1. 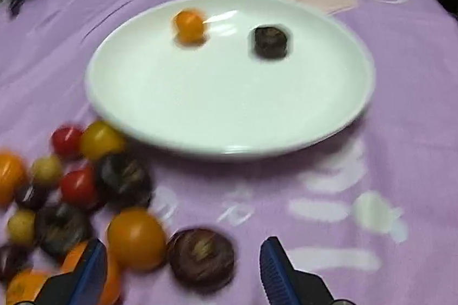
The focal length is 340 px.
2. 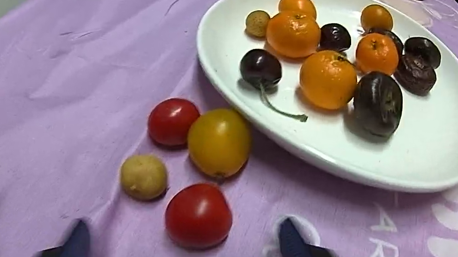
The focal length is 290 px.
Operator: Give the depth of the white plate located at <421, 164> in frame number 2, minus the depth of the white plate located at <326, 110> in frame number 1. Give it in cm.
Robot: -11.2 cm.
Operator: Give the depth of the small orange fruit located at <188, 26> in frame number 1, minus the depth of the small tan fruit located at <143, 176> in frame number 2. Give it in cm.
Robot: 17.6 cm.
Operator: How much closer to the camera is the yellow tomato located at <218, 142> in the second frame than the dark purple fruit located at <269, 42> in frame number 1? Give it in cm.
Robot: 15.8 cm.
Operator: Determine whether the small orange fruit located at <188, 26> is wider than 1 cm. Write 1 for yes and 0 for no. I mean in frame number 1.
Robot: 1
